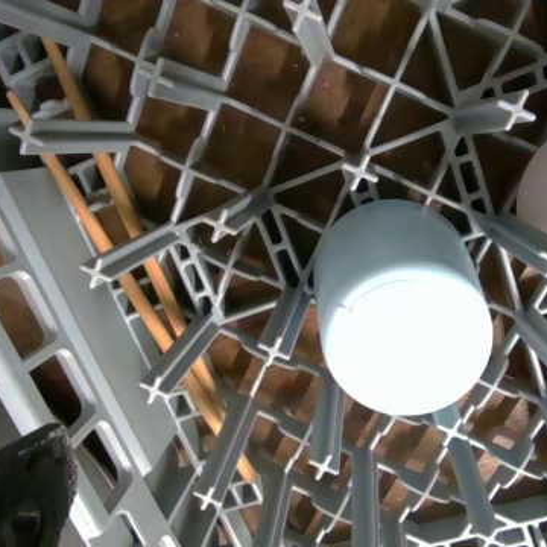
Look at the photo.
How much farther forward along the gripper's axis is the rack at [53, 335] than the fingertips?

About 12.1 cm along the axis.

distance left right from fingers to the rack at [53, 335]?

Best guess: 11.7 cm left.

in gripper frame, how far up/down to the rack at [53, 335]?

You'd move 5.0 cm down.

